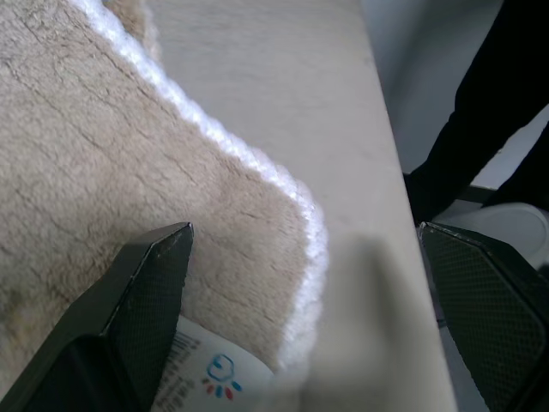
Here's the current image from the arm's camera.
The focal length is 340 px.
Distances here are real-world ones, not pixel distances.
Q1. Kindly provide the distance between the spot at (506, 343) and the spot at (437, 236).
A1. about 3.5 cm

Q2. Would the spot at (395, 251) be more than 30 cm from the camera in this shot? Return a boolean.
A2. false

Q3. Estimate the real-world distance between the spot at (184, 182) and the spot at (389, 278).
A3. about 7.2 cm

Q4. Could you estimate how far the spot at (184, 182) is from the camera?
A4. about 10.8 cm

